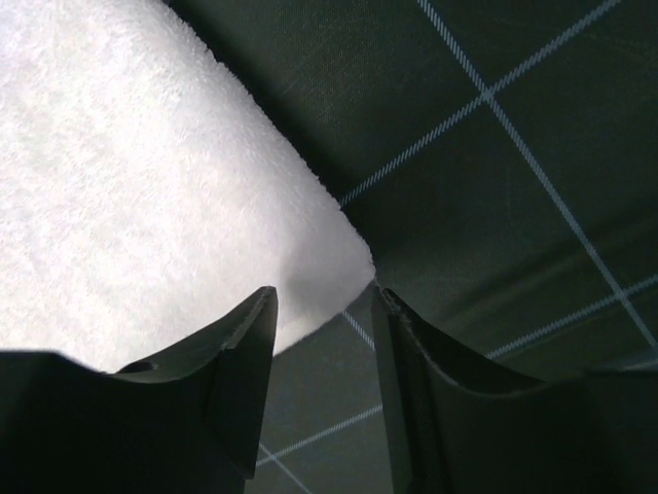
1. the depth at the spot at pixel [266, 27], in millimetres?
~158 mm
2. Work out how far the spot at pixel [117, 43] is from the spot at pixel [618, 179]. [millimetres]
~206 mm
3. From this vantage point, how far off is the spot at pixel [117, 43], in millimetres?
~161 mm
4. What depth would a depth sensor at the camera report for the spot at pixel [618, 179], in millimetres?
~155 mm
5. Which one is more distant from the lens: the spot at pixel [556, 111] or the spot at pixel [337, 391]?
The spot at pixel [337, 391]
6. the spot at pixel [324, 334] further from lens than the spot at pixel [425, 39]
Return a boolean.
True
